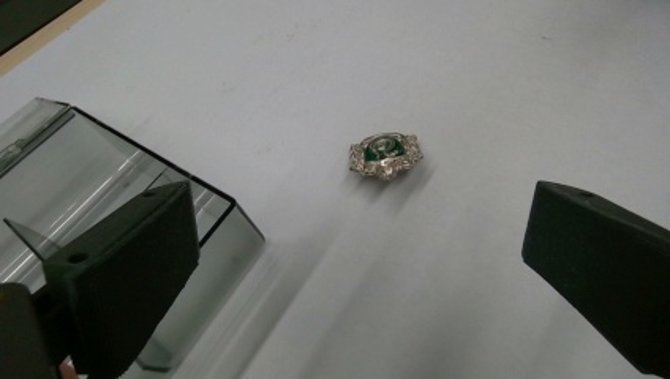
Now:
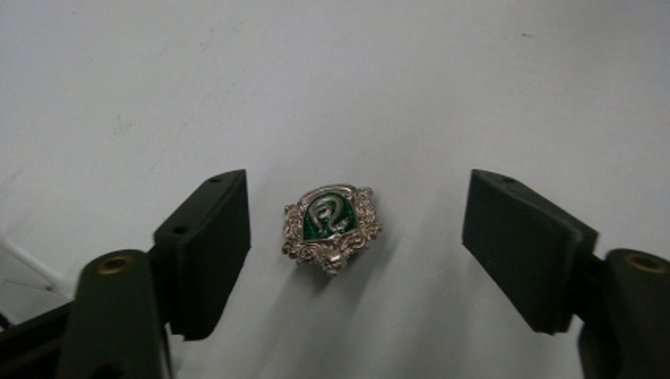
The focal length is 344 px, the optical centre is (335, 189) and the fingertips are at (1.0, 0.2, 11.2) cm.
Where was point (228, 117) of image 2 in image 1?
[308, 87]
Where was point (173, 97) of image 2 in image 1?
[265, 71]
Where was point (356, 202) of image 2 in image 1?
[404, 142]
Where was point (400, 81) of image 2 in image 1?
[442, 67]
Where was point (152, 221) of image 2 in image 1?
[251, 152]
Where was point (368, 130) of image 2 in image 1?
[416, 98]
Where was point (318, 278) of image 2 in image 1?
[374, 187]
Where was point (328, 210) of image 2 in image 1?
[384, 146]
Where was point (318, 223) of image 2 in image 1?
[376, 152]
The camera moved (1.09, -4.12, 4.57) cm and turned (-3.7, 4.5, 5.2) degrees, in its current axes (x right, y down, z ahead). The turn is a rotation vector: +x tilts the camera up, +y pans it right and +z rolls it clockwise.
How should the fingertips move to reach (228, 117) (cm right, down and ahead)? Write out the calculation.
In image 1: (308, 87)
Lens distortion: small
Corrected for the turn = (308, 87) rotated by (3.7, -4.5, -5.2) degrees = (269, 65)
Parallax in y = 65 - 117 = -52 px
Pixels from centre = 65 - 189 = -124 px
Depth = (focal length × move down - pixels from centre × move ahead) / parallax = (344 × (-4.12) - (-124) × 4.57) / (-52) = (-1417.28 - (-566.68)) / (-52) = -850.6 / (-52) = 16.4 cm
Right of the camera = (x - centre x) × depth / focal length = (228 - 335) × 16.4 / 344 = -5.1 cm
Down from the camera = (y - centre y) × depth / focal length = (117 - 189) × 16.4 / 344 = -3.4 cm
From the fingertips = (right, down, depth) - fingertips = (-5.1, -3.4, 16.4) - (1.0, 0.2, 11.2) = (-6.1, -3.6, 5.2) cm
Between the fingers? no
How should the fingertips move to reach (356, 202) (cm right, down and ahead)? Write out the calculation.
In image 1: (404, 142)
Lens distortion: small
Corrected for the turn = (404, 142) rotated by (3.7, -4.5, -5.2) degrees = (371, 115)
Parallax in y = 115 - 202 = -87 px
Pixels from centre = 115 - 189 = -74 px
Depth = (focal length × move down - pixels from centre × move ahead) / parallax = (344 × (-4.12) - (-74) × 4.57) / (-87) = (-1417.28 - (-338.18)) / (-87) = -1079.1 / (-87) = 12.4 cm
Right of the camera = (x - centre x) × depth / focal length = (356 - 335) × 12.4 / 344 = 0.8 cm
Down from the camera = (y - centre y) × depth / focal length = (202 - 189) × 12.4 / 344 = 0.5 cm
From the fingertips = (right, down, depth) - fingertips = (0.8, 0.5, 12.4) - (1.0, 0.2, 11.2) = (-0.2, 0.3, 1.2) cm
Between the fingers? maybe
